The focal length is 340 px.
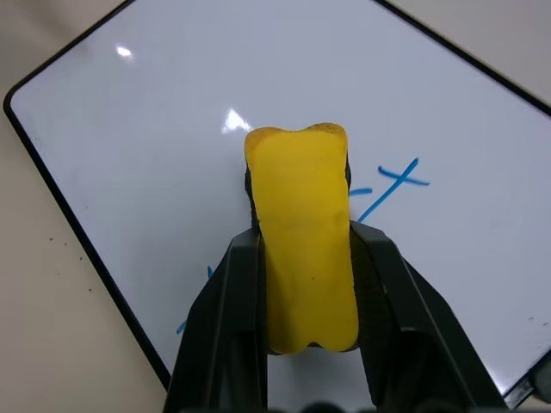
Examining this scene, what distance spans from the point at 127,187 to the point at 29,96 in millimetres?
98

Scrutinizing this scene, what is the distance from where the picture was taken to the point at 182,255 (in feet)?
0.529

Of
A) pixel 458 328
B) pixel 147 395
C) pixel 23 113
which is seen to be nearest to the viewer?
pixel 458 328

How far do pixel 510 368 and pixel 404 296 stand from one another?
99mm

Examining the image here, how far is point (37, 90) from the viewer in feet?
0.679

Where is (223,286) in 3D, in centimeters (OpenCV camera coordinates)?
(-1.0, 1.7, 7.2)

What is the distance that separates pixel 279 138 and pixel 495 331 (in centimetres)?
11.6

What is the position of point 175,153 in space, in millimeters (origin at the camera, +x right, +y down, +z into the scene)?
(-50, -28, 178)

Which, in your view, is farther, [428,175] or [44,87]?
[44,87]

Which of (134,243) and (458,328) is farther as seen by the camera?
(134,243)

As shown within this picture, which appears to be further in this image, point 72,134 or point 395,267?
point 72,134

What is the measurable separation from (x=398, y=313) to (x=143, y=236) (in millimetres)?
136

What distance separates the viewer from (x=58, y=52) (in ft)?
0.699

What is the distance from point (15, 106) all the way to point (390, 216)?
0.746 feet

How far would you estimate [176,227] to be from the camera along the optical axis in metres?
0.166

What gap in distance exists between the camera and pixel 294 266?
0.286ft

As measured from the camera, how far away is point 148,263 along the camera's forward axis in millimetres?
163

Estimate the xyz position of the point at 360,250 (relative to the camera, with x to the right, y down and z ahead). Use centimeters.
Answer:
(2.2, 1.1, 8.5)

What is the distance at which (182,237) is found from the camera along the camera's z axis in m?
0.164

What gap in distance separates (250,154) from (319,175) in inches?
0.85

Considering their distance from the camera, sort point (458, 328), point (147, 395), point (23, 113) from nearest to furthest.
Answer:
point (458, 328) → point (147, 395) → point (23, 113)

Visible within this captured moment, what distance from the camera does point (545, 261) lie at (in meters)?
0.137

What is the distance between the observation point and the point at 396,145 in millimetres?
160
